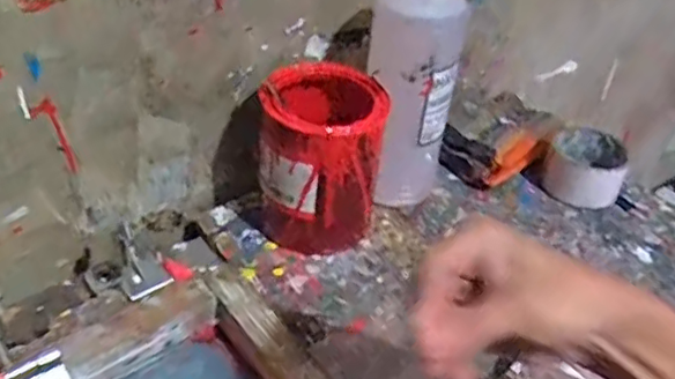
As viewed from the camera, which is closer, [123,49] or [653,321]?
[653,321]

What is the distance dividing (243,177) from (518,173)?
29.9cm

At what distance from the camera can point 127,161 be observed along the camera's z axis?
592 millimetres

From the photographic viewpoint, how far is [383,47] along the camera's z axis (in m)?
0.605

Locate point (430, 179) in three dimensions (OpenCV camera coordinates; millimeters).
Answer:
(93, -10, 688)

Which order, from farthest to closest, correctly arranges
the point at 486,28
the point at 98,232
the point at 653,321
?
the point at 486,28 > the point at 98,232 > the point at 653,321

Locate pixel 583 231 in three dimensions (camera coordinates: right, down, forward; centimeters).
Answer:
(24.0, 4.1, 67.5)

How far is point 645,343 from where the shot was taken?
36.7 cm

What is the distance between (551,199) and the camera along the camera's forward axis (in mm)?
720

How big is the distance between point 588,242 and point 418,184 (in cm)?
17.3

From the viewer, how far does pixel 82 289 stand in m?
0.572

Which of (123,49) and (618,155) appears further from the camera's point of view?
(618,155)

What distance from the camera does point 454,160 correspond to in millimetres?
728

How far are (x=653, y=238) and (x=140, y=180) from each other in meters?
0.494

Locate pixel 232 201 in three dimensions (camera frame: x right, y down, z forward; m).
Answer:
(-0.102, 0.012, 0.675)

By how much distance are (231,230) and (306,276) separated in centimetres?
9.0

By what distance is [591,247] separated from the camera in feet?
2.184

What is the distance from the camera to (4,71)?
485mm

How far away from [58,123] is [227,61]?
14.9cm

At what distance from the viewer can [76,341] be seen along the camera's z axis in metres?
0.495

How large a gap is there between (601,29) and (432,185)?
0.394 meters

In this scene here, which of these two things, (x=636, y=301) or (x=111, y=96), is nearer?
(x=636, y=301)

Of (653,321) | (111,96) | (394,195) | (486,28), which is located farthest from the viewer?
(486,28)
